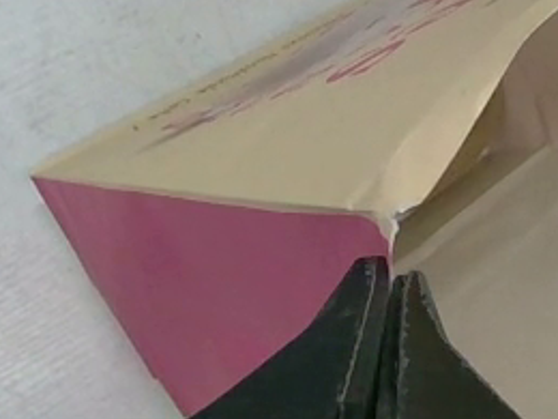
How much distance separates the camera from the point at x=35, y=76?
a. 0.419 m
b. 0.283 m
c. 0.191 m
a.
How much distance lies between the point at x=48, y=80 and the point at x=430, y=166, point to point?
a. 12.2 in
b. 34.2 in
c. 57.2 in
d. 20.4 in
a.
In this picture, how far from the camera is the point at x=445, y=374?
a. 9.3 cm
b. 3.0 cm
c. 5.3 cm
a.
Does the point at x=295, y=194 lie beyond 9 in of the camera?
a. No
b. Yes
a.
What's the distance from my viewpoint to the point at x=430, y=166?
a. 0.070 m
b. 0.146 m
b.
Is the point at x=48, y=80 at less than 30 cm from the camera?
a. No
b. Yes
a.
